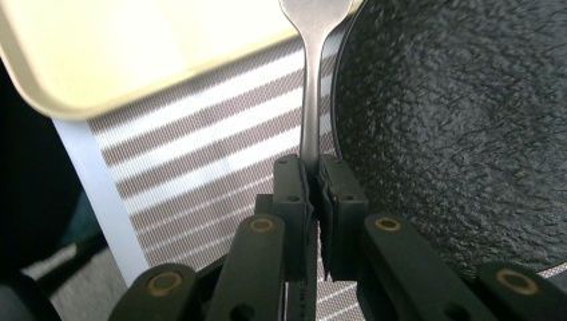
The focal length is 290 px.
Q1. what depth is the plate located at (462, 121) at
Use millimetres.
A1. around 188 millimetres

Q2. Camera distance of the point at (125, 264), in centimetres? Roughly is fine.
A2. around 19 centimetres

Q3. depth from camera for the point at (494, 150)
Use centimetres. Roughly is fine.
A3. around 19 centimetres

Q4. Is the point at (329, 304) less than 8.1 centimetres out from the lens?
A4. no

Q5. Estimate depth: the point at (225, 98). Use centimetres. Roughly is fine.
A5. around 19 centimetres

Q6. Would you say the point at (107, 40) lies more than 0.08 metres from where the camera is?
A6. yes

